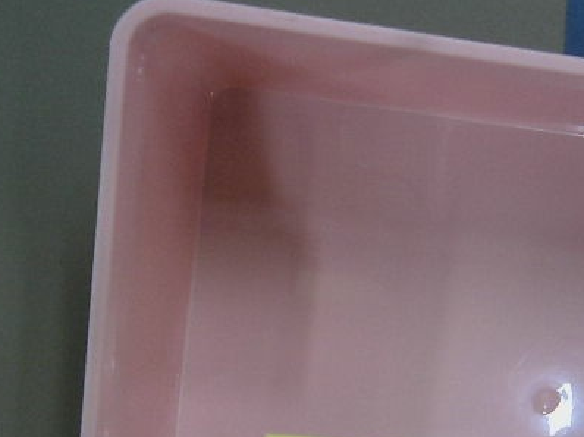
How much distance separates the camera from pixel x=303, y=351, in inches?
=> Approximately 10.8 inches
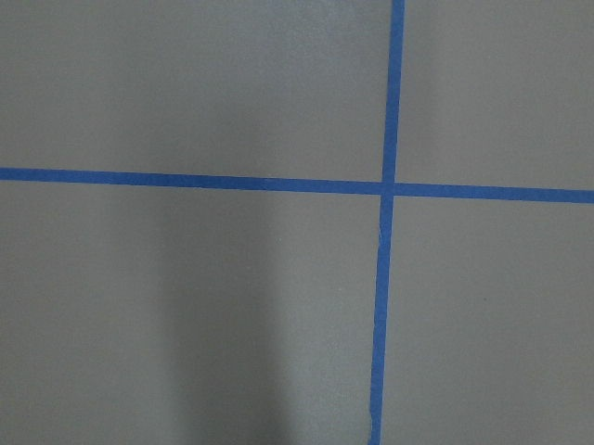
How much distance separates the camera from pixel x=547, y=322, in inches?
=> Approximately 13.4 inches
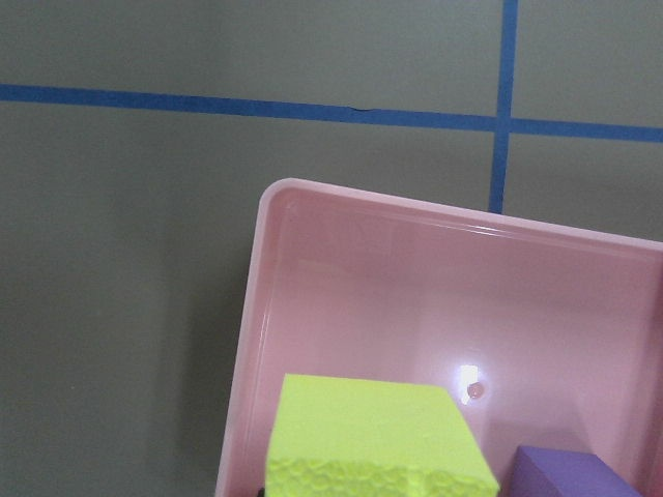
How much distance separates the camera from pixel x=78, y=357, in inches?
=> Approximately 12.6 inches
